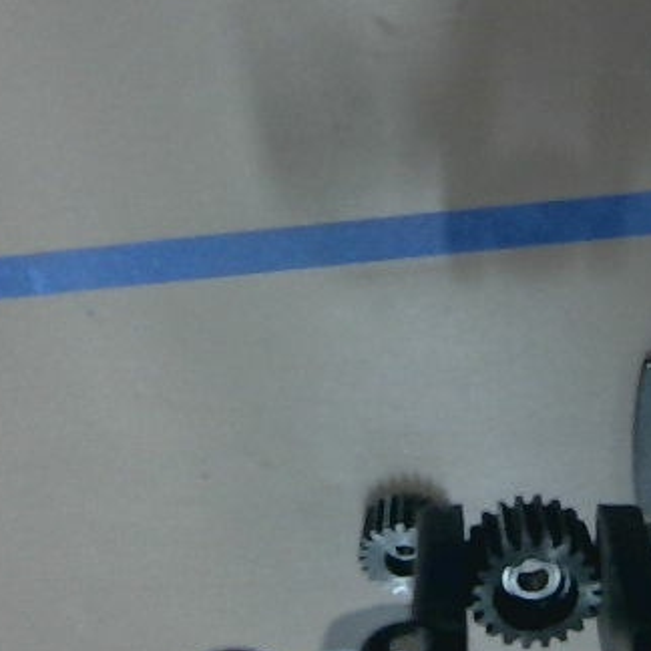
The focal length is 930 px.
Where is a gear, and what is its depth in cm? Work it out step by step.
Location: (529, 547)
Edges: (477, 571), (593, 571)
Size in the image = 593 − 477 = 116 px
Physical size ≈ 1.7 cm
Distance from the camera = focal length × physical size ÷ size in the image = 930 × 1.7 ÷ 116 = 13.6 cm
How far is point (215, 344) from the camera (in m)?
0.21
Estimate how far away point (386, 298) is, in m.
0.20
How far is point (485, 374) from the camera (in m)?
0.21
